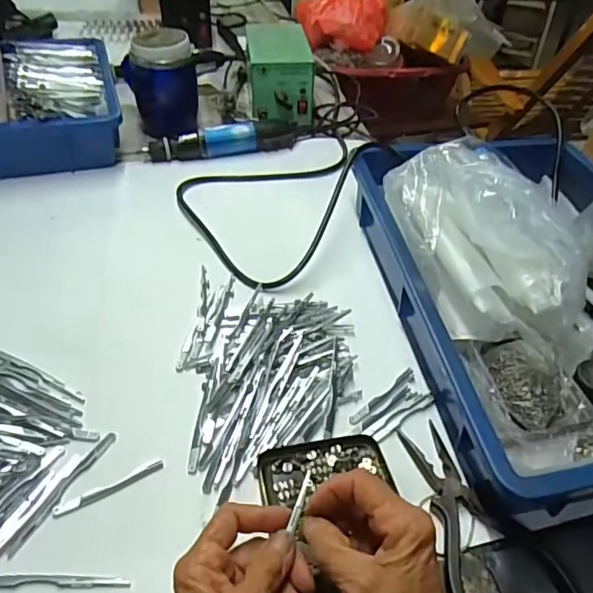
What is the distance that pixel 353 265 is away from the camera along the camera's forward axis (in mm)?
594

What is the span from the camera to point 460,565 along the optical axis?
1.205 ft

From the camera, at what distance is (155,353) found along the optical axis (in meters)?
0.495

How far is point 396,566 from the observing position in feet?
0.923

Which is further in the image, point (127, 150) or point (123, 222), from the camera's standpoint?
point (127, 150)

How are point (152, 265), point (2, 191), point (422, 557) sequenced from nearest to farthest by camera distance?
point (422, 557) < point (152, 265) < point (2, 191)

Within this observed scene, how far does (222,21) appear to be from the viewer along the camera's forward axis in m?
1.126

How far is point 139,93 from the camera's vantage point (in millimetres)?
777

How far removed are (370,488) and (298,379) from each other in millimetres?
164

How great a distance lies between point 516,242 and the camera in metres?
0.466

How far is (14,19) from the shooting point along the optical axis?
1.039m

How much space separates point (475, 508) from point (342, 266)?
0.946 feet

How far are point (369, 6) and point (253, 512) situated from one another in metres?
0.975

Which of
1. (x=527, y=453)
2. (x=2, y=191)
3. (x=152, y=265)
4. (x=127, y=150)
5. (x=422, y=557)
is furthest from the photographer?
(x=127, y=150)

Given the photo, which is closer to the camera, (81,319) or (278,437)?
(278,437)

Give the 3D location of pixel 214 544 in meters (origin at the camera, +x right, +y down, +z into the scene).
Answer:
(-0.046, 0.140, 0.300)

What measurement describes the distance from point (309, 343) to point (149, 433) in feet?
0.521

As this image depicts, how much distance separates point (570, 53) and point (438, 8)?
1.426 ft

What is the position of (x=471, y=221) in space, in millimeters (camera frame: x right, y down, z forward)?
(159, -68, 485)

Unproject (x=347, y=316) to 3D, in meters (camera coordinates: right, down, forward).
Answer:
(0.052, 0.020, 0.537)

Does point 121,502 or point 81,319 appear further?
point 81,319

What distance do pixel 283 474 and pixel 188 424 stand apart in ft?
0.288

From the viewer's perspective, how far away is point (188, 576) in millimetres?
286
